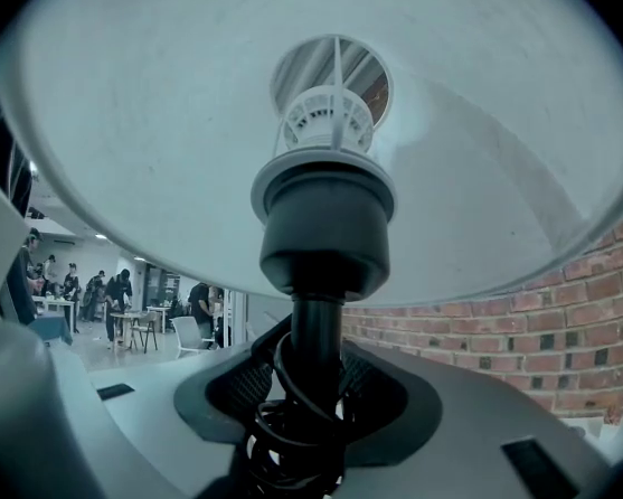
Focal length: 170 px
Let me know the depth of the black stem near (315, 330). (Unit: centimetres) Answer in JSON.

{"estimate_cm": 7.1}

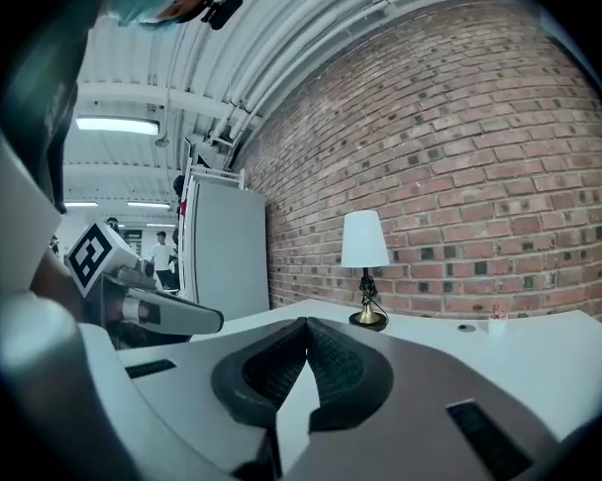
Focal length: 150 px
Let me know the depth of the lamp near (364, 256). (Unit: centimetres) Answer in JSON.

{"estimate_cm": 41.2}

